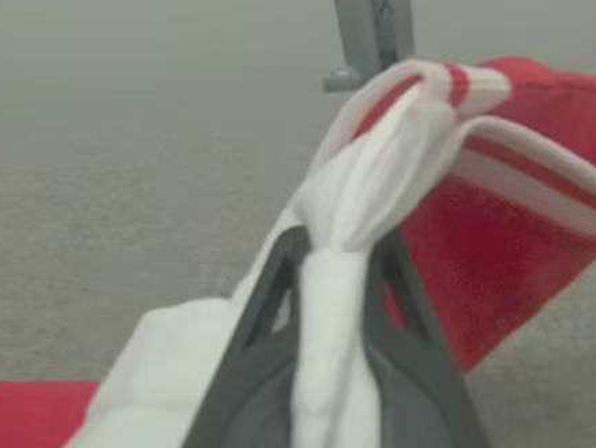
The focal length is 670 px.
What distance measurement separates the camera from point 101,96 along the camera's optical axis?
71.2 centimetres

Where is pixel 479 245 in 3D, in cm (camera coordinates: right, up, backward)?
(3.7, -0.4, -13.8)

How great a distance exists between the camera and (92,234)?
28.7cm

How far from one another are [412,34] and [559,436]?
51.4 cm

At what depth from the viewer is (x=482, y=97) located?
4.17 inches

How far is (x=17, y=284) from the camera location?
26.9 cm

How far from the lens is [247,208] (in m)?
0.282

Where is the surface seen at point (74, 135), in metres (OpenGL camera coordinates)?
(-0.125, 0.050, -0.376)

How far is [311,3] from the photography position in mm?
622

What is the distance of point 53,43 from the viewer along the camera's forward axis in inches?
26.90

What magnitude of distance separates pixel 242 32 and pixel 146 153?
344mm

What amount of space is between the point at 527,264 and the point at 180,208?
178 mm

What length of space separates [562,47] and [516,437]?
20.53 inches

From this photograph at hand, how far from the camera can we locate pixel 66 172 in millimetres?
339

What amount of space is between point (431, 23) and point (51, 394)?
51.5 centimetres

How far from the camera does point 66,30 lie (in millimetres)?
673

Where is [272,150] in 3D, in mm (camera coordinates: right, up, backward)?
(-13, 35, -318)
